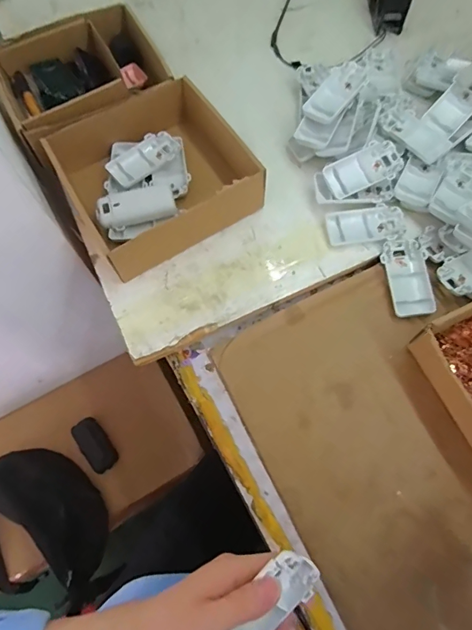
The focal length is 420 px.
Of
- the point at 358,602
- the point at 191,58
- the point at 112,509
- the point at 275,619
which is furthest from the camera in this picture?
the point at 112,509

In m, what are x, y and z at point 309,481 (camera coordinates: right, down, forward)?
(0.074, 0.170, 0.433)

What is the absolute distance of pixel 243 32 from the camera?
2.159ft

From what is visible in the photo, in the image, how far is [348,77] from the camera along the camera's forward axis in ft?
1.77

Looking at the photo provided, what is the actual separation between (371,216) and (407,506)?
0.33 metres

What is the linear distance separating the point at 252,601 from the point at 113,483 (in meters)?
0.57

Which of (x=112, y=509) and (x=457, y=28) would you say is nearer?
(x=457, y=28)

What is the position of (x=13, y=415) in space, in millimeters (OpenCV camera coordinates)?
(-446, 202, 852)

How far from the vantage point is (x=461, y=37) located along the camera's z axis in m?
0.66

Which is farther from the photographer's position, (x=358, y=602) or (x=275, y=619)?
(x=358, y=602)

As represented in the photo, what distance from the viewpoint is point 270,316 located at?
0.50 m

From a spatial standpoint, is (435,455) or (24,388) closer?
(435,455)

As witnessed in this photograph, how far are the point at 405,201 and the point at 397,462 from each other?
30.3 cm

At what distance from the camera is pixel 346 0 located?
26.63 inches

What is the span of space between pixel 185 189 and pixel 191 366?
223 millimetres

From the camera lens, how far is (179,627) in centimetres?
30.6

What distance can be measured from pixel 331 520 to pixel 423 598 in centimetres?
10.1

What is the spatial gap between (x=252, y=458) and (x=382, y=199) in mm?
340

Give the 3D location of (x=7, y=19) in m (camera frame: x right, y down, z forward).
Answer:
(-0.374, -0.482, 0.694)

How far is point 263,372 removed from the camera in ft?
1.56

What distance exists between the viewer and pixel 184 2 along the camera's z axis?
69.2 cm

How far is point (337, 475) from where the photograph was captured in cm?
42.8

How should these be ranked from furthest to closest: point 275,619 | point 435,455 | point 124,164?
point 124,164 > point 435,455 > point 275,619
